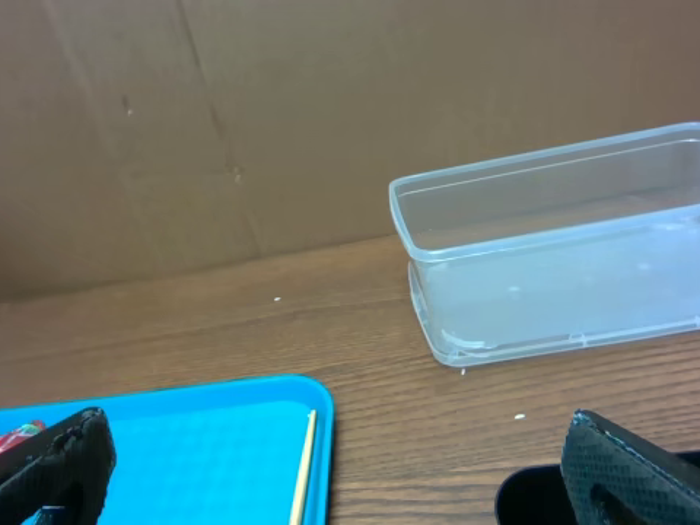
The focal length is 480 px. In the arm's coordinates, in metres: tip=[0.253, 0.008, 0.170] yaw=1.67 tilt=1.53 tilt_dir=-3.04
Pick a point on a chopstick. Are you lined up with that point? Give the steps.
Chopstick: at (312, 416)
Where the gripper would land if lowered straight down: below the image
Offset right in the image ≈ -0.055 m
Offset up in the image ≈ 0.189 m
Image right, in the arm's axes = (cos(yaw), sin(yaw)) = (cos(1.67), sin(1.67)) = (-0.099, 0.995)
Image up, in the arm's axes = (-sin(yaw), cos(yaw)) = (-0.995, -0.099)
Move = offset right · image right + offset up · image up = -0.055 · (-0.099, 0.995) + 0.189 · (-0.995, -0.099) = (-0.183, -0.073) m
Target = tip + move = (0.253, 0.008) + (-0.183, -0.073) = (0.070, -0.065) m
Length of the move = √((-0.183)² + (-0.073)²) = 0.197 m
Lined up (within 0.02 m)? 0.197 ≥ 0.02, so no
